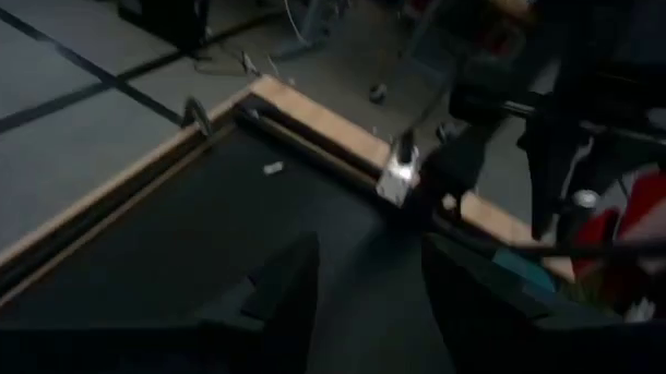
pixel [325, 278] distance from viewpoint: 19.2 in
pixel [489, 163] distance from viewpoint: 101.4 in
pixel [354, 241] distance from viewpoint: 21.7 in
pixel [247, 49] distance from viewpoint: 97.4 in
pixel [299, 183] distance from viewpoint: 23.3 in
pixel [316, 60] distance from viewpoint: 107.3 in
